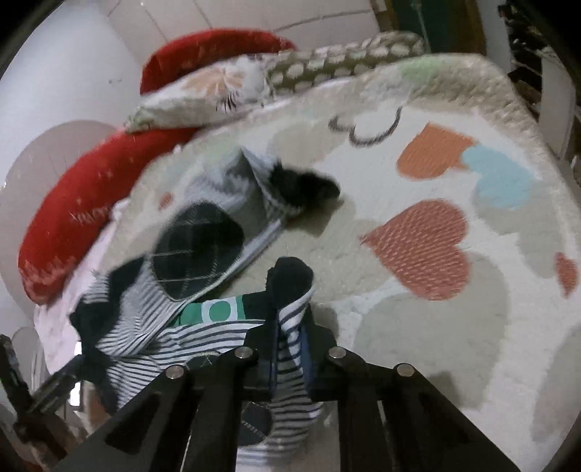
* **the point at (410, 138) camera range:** 0.21m
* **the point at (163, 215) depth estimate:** 0.35m
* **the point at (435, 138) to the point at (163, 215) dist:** 0.43m
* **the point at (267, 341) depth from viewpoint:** 0.09m
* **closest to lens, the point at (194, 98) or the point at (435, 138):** the point at (435, 138)
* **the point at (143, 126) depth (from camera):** 0.48m
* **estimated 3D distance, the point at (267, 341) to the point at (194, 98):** 0.60m
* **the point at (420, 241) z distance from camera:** 0.15m
